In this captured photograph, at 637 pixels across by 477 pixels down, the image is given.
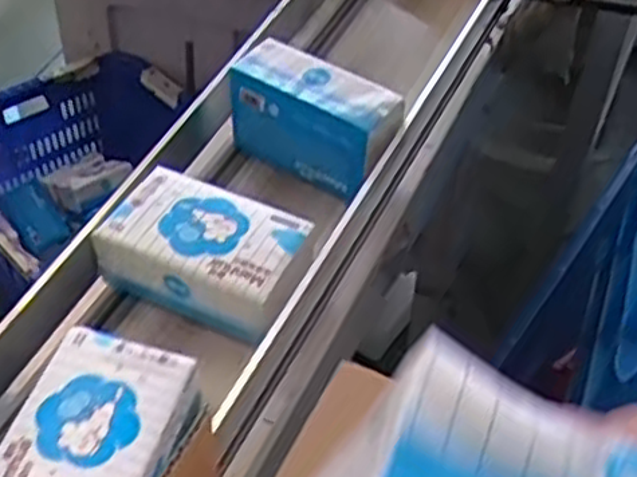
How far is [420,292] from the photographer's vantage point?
3.375ft

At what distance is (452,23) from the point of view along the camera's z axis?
89.1 cm

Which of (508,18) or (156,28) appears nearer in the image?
(508,18)

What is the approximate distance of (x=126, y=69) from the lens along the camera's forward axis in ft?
4.992

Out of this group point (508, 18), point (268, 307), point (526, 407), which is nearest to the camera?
point (526, 407)

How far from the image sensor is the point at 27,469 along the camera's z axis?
1.606 feet

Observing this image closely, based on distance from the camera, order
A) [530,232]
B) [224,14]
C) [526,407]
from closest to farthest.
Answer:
[526,407] < [530,232] < [224,14]

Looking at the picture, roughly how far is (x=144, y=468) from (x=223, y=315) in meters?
0.138

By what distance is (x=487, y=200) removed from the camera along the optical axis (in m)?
1.158

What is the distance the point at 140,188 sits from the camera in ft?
2.133

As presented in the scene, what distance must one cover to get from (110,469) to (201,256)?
0.169m

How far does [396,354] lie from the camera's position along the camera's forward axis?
105.0cm

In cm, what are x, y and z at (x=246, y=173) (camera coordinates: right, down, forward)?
(-6.1, -5.5, 75.1)

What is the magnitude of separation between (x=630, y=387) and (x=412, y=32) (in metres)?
0.390

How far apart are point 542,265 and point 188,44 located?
2.174 feet

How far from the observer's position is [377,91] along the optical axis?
69.1 centimetres

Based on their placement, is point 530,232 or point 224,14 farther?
point 224,14

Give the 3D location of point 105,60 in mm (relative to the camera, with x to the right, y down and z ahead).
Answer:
(-371, -309, 1529)

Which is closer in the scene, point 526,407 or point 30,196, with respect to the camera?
point 526,407

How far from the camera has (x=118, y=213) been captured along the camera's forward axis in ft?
2.082

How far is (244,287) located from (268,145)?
16.8cm

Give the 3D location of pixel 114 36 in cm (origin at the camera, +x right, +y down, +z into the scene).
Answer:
(-35.0, -34.7, 151.1)

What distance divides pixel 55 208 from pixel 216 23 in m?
0.430
